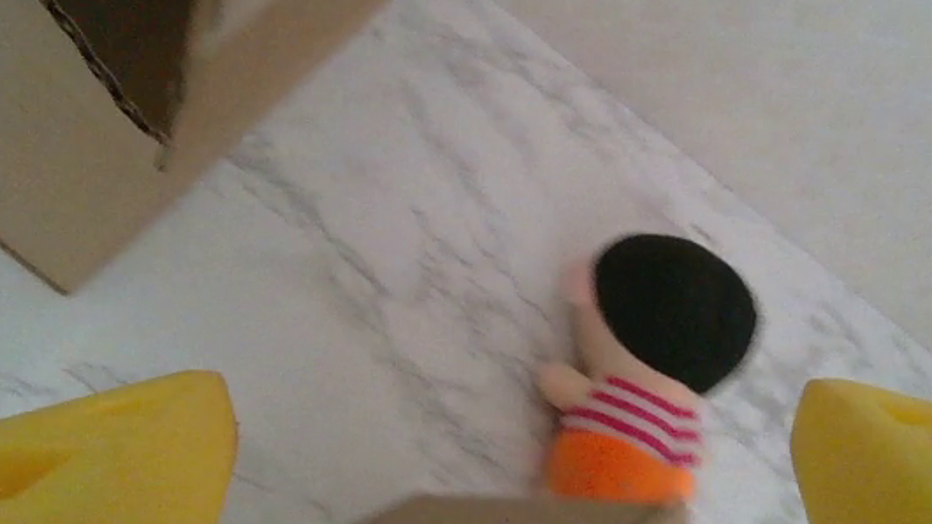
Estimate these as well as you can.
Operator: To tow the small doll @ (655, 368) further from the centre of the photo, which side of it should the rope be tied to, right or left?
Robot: right
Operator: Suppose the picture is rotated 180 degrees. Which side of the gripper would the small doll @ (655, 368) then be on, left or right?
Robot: left
